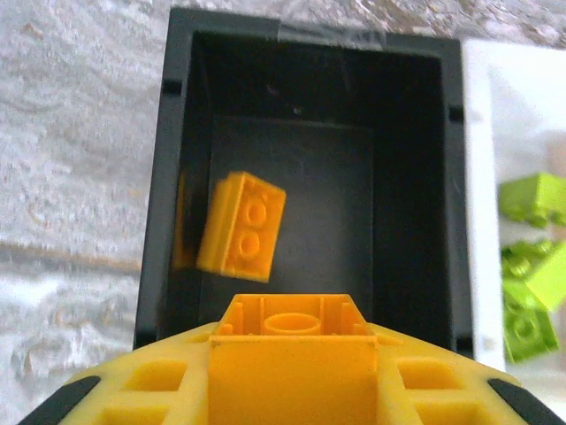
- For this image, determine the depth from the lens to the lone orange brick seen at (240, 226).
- Its depth is about 17.0 cm.
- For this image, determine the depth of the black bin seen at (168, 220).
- Its depth is about 12.1 cm.
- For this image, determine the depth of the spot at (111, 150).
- Its depth is about 19.9 cm.
